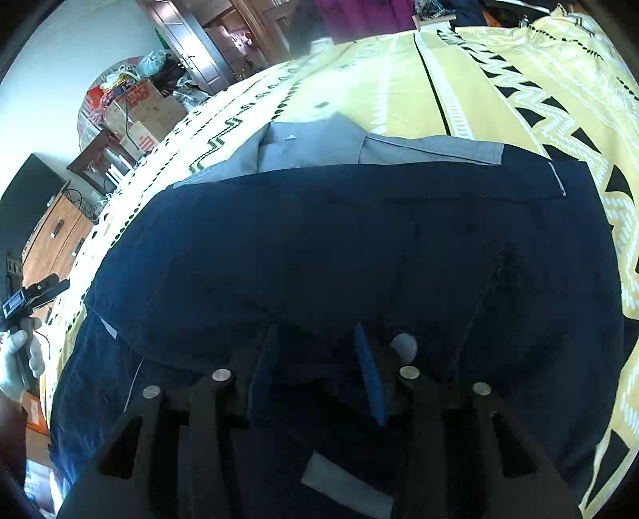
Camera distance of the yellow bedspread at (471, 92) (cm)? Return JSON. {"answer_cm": 22.5}
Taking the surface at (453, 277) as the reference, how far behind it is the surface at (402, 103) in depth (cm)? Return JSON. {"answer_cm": 13.8}
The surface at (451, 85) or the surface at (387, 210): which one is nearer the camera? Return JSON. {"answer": "surface at (387, 210)"}
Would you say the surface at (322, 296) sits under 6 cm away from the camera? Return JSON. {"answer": false}
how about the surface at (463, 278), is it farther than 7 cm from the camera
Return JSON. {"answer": true}
